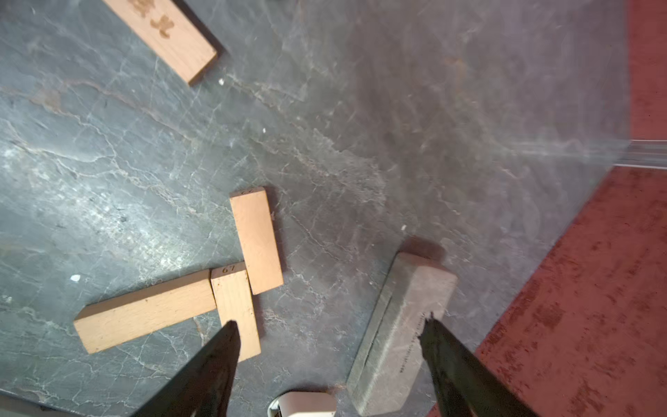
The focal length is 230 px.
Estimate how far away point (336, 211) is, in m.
0.21
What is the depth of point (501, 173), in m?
0.30
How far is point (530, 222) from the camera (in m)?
0.35
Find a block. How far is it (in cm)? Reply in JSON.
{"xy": [112, 322], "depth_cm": 14.7}
